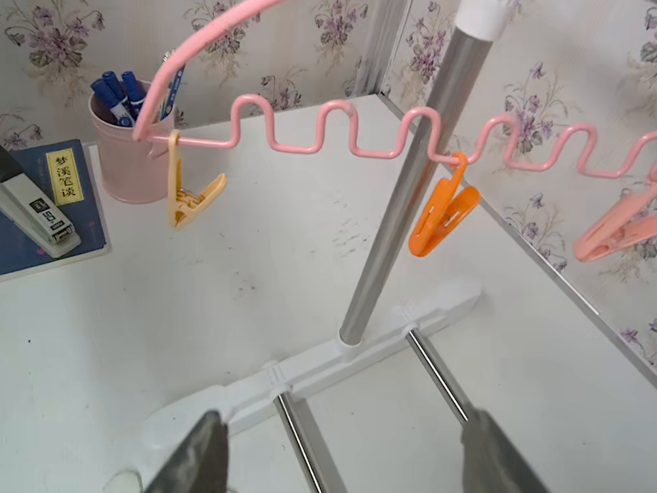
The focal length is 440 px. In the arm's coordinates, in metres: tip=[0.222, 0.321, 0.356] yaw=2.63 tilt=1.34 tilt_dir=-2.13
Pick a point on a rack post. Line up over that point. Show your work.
Rack post: at (374, 268)
Spot straight below the gripper: below the image
Offset right in the image ≈ 0.066 m
Offset up in the image ≈ 0.200 m
Image right, in the arm's axes = (cos(yaw), sin(yaw)) = (cos(2.63), sin(2.63)) = (-0.872, 0.490)
Image up, in the arm's axes = (-sin(yaw), cos(yaw)) = (-0.490, -0.872)
Move = offset right · image right + offset up · image up = 0.066 · (-0.872, 0.490) + 0.200 · (-0.490, -0.872) = (-0.156, -0.142) m
New position = tip + move = (0.222, 0.321) + (-0.156, -0.142) = (0.066, 0.179) m
Distance to move = √((-0.156)² + (-0.142)²) = 0.211 m
Lined up already (within 0.02 m)? 0.211 ≥ 0.02, so no
